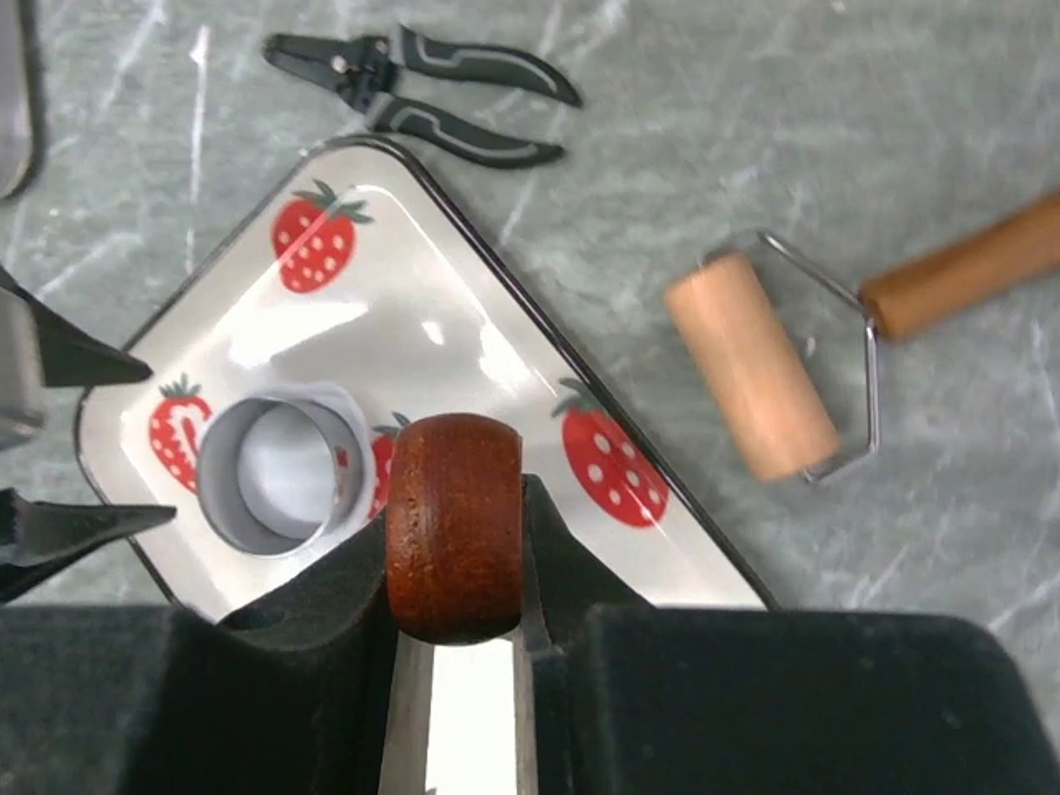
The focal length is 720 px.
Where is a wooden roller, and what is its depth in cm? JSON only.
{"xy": [456, 459], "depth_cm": 8.7}
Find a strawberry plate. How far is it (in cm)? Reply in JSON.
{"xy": [355, 293], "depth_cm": 38.4}
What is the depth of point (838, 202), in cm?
32.4
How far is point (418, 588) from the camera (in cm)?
8.4
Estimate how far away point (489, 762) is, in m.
0.37
